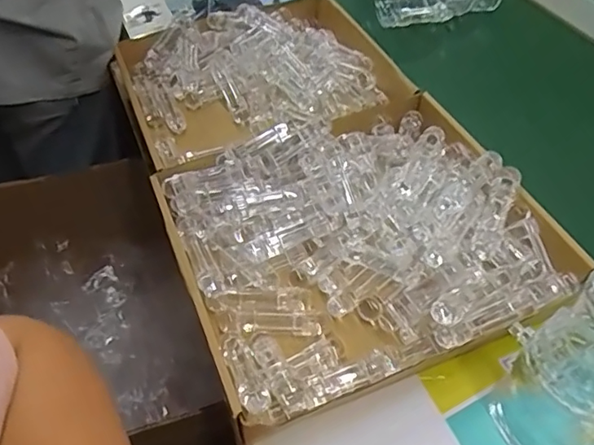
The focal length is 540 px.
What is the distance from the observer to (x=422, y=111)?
61.1 cm

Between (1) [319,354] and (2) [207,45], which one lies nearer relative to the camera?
(1) [319,354]

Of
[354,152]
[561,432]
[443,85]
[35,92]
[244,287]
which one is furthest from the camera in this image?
[443,85]

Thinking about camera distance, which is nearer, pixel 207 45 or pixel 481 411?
pixel 481 411

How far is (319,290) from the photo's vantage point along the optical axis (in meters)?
0.503

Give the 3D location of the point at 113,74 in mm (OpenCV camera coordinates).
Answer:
(-260, -210, 757)

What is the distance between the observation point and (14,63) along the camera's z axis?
718 mm

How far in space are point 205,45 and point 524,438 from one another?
57.3 cm

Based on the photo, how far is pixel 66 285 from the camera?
0.922 meters

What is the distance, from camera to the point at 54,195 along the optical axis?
80.4 cm

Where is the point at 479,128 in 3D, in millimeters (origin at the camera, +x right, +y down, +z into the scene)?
(279, -145, 836)

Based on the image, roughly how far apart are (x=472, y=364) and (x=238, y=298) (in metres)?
0.209

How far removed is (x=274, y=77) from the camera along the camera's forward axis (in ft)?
2.218

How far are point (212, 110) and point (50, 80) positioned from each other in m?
0.248

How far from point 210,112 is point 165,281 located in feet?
1.340

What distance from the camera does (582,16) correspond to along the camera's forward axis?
82.0 cm

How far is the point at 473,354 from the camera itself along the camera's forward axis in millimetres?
456

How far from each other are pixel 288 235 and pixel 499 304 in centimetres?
19.2

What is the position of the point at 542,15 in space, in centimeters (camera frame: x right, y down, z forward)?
(36.2, -30.6, 81.3)

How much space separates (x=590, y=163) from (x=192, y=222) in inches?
25.24

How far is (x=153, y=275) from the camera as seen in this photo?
38.23 inches

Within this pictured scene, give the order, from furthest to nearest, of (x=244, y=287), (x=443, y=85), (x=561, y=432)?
(x=443, y=85) → (x=244, y=287) → (x=561, y=432)
